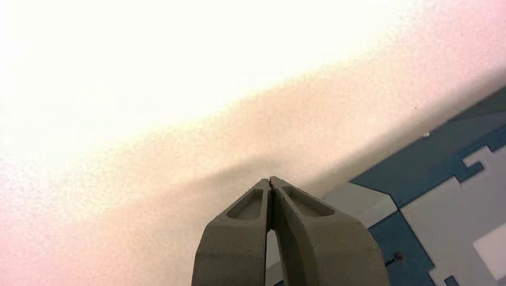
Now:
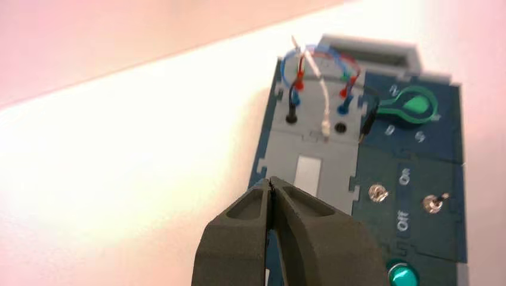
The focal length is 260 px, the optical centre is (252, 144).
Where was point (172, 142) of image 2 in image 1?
[142, 67]
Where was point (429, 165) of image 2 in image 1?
out of view
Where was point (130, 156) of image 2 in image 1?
[77, 87]
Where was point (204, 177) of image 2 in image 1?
[194, 124]
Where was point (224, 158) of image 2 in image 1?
[224, 95]
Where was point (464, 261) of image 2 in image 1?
out of view
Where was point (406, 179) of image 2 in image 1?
out of view
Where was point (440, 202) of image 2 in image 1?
out of view
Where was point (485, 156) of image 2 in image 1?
out of view
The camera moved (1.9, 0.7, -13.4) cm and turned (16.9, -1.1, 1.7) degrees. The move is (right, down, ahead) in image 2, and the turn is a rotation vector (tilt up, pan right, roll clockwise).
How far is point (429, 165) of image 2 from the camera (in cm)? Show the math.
Match in image 1: out of view, so can't triangulate
Depth ≈ 27.0 cm
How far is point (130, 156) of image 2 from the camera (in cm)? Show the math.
Match in image 1: (77, 87)
Lens distortion: small
Corrected for the turn = (77, 87) rotated by (-16.9, 1.1, -1.7) degrees = (87, 170)
Shift in x = 87 − 130 = -43 px
Pixels from centre = 87 − 252 = -165 px
Depth = (focal length × move right − pixels from centre × move ahead) ÷ shift = (260 × 1.9 − (-165) × (-13.4)) ÷ (-43) = (494 − 2211) ÷ (-43) = -1717 ÷ (-43) = 39.9 cm
